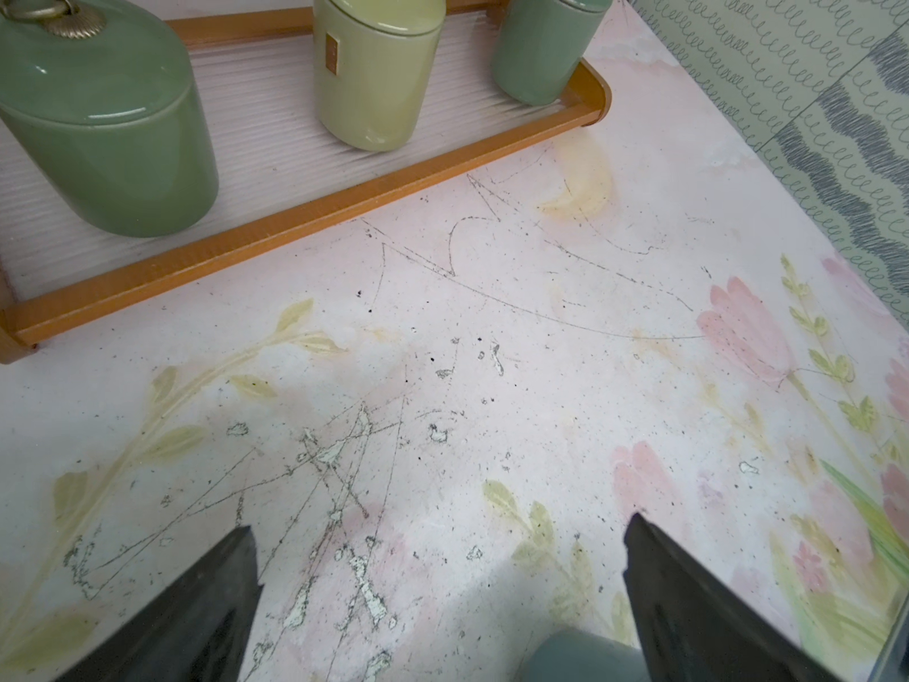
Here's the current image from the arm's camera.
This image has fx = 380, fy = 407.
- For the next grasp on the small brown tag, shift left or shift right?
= left
